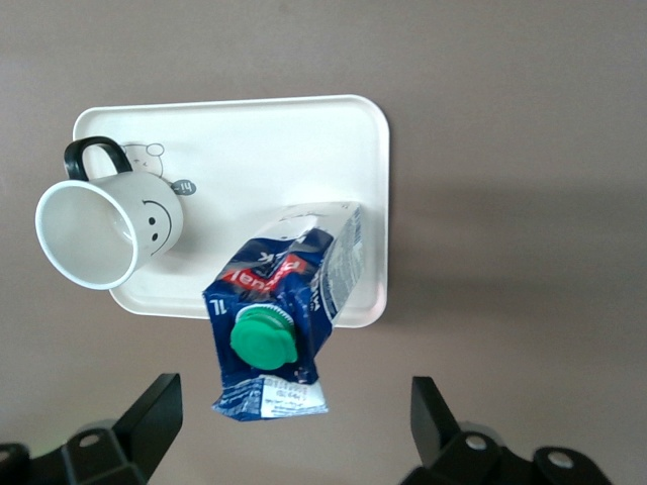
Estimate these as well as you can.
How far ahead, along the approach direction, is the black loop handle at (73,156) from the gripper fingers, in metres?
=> 0.168 m
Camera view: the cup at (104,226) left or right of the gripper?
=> left
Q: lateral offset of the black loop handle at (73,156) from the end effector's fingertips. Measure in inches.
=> left: 7.6 in
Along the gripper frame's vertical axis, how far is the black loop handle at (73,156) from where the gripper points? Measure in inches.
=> up: 4.5 in
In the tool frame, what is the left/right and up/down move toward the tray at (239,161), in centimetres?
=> left: 6.9 cm, then up: 11.4 cm
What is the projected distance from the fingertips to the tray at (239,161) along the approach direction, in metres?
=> 0.222 m
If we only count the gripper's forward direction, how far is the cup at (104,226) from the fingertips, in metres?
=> 0.227 m
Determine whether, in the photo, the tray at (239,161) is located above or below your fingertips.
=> above
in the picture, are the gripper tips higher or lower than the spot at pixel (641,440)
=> higher
